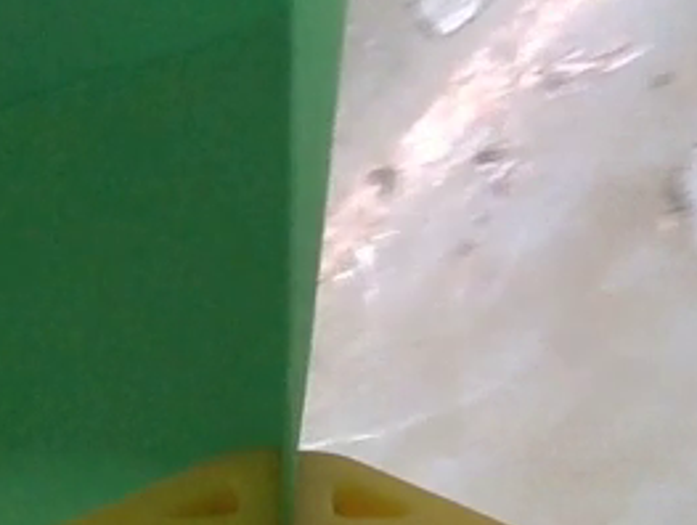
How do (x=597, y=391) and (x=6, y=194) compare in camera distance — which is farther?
(x=597, y=391)

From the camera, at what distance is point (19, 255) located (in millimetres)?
103

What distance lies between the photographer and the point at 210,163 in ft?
0.35

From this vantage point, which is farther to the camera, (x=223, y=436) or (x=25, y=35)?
(x=223, y=436)

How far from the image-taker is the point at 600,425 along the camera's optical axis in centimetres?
13.2

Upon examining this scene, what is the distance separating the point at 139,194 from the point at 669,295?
2.54 inches

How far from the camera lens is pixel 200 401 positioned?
0.12m

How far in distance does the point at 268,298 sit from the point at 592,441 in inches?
1.81

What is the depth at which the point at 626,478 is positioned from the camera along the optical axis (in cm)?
13.6

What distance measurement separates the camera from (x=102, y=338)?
0.11 meters

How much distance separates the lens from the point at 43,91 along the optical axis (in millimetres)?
98

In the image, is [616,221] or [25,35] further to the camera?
[616,221]

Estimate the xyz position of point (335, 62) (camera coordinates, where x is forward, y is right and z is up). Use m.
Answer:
(0.106, -0.001, 0.021)

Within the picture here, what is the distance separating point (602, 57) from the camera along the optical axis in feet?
0.38

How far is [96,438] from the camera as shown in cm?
11.2

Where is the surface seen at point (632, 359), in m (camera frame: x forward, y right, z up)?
(0.130, 0.034, -0.011)

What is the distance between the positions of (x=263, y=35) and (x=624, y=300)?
5.4 cm

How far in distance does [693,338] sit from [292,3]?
0.213 feet

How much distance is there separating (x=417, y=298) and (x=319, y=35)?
32mm

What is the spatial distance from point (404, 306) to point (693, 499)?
50 millimetres

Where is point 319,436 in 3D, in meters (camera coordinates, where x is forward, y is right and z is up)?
(0.121, -0.003, -0.019)
